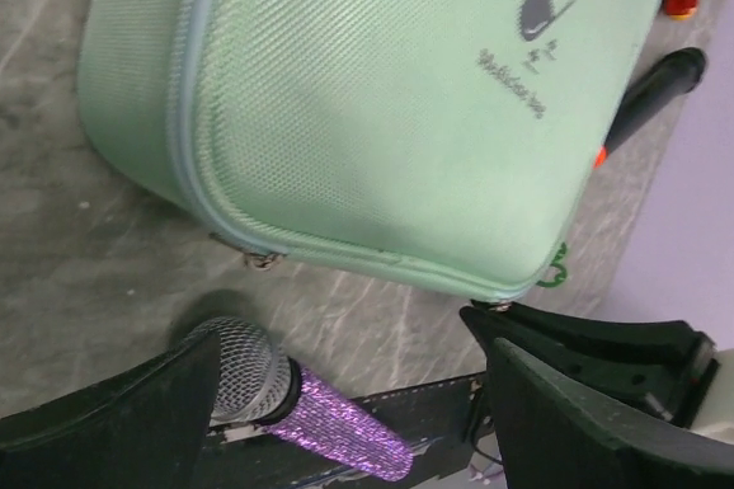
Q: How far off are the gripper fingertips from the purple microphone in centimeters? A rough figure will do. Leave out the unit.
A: 10
